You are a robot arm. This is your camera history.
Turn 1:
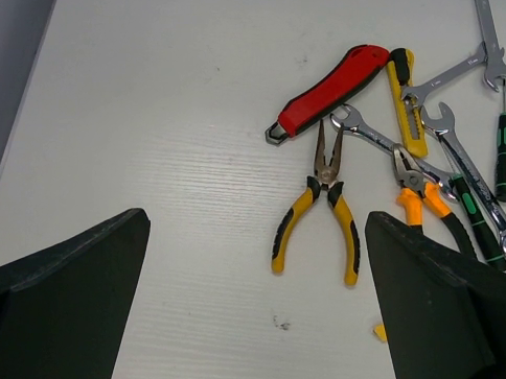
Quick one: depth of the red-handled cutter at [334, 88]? around 40.8 cm
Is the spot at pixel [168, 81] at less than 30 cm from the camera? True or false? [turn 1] false
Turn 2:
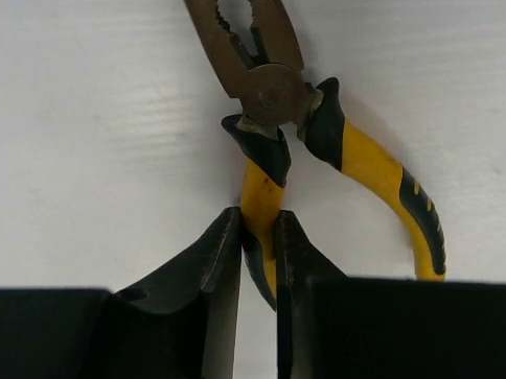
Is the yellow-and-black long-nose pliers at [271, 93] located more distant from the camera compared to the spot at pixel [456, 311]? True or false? true
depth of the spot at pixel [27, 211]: around 15.6 cm
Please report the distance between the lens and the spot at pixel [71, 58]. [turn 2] around 12.1 cm
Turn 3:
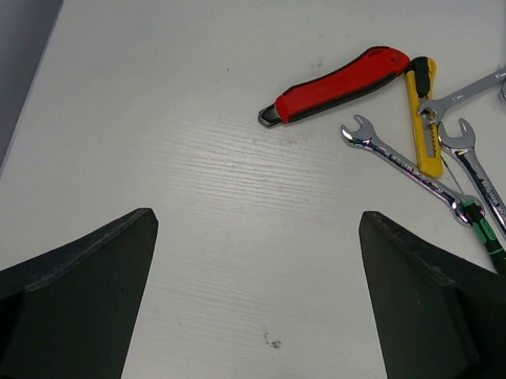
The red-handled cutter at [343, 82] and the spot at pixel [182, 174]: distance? around 17.8 cm
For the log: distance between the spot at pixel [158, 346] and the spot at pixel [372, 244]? around 28.1 cm
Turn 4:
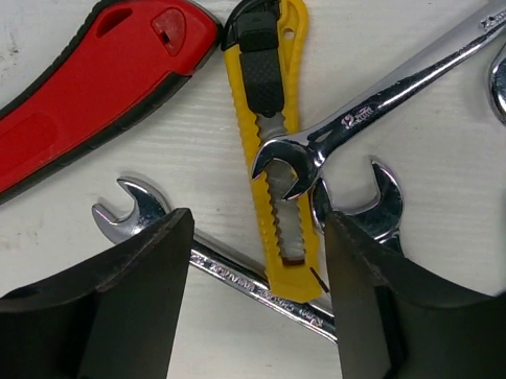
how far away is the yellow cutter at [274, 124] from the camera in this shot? around 15.7 cm
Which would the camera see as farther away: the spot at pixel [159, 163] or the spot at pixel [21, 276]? the spot at pixel [21, 276]
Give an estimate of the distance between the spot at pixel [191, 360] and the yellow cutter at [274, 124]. around 12.6 cm
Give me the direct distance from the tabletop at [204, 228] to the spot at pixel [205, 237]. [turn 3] around 0.8 cm
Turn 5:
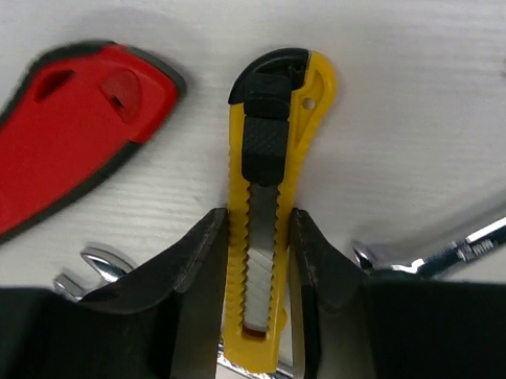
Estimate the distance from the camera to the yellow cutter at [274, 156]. around 12.5 cm
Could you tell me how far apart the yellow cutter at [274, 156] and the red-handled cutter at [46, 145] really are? around 6.8 cm
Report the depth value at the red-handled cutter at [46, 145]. around 12.3 cm
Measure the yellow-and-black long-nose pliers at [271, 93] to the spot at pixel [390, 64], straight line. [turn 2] around 4.1 cm
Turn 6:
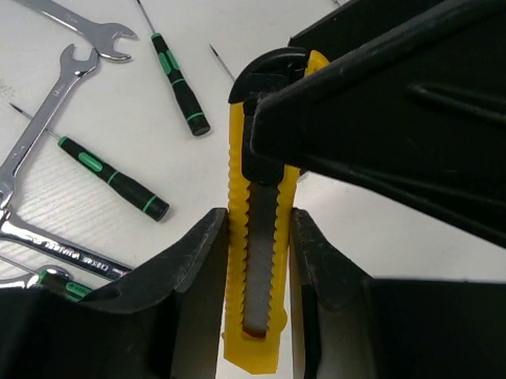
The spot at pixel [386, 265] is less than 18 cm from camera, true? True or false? false
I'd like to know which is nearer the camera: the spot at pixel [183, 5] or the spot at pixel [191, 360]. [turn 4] the spot at pixel [183, 5]
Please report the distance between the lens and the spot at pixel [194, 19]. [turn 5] around 12.4 cm
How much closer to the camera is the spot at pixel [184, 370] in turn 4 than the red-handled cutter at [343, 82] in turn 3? 18.1 cm
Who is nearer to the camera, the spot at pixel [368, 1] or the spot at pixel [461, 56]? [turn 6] the spot at pixel [461, 56]
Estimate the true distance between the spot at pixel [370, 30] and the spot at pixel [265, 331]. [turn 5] around 11.5 cm
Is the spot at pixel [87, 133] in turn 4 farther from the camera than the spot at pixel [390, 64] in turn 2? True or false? true
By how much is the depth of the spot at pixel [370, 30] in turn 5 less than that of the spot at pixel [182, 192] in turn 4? 5.6 cm
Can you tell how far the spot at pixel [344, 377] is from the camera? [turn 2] around 3.0 cm
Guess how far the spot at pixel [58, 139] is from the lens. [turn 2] around 13.7 cm
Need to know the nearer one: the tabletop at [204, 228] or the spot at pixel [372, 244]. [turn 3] the spot at pixel [372, 244]
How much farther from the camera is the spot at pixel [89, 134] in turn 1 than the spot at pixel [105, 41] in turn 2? 30.0 cm
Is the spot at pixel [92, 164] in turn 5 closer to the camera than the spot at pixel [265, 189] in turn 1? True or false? true
